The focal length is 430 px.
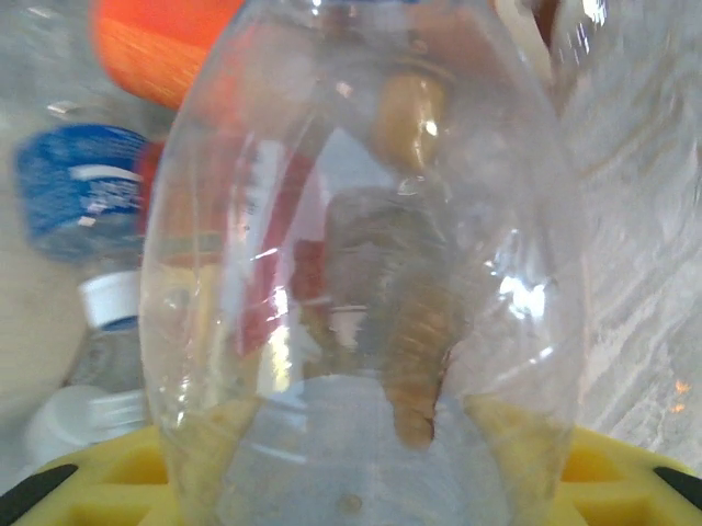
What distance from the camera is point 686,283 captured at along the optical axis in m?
0.151

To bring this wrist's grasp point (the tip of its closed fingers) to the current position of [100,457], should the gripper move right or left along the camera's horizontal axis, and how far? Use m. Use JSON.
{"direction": "left", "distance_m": 0.041}

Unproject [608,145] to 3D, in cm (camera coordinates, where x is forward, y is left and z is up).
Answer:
(16.4, -9.7, 4.6)

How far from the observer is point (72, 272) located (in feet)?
0.768

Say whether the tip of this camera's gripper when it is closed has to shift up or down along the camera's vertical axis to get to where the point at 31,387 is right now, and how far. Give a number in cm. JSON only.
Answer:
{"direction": "down", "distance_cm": 3.3}

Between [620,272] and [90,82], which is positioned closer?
[620,272]

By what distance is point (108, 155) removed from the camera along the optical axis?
191 mm

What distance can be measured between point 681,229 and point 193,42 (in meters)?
0.195

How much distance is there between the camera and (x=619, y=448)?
0.067 metres

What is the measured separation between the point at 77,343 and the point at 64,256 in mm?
77

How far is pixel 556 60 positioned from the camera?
17.3 cm

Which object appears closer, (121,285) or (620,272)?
(620,272)

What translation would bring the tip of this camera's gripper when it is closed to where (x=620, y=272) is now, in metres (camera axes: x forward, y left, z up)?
(0.066, -0.097, 0.032)

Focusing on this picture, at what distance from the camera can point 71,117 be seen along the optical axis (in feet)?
0.863

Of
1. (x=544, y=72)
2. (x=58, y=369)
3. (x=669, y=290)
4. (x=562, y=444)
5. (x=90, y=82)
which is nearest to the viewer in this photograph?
(x=562, y=444)

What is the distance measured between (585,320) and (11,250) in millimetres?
257

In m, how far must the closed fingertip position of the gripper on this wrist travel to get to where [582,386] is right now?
0.109

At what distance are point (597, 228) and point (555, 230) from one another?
0.58 inches

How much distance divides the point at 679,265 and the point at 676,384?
4.2 cm

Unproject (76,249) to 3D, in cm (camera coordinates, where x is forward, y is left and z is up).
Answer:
(19.2, 12.6, 0.6)

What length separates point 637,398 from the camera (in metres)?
0.154

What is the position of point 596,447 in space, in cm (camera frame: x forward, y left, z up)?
(6.8, -3.8, -2.9)

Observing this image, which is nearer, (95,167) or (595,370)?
(595,370)

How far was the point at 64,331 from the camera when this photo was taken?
0.237m

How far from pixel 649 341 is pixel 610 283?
0.95 inches

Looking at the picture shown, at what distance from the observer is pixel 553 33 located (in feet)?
0.572

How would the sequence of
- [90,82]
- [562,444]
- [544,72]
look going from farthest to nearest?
[90,82], [544,72], [562,444]
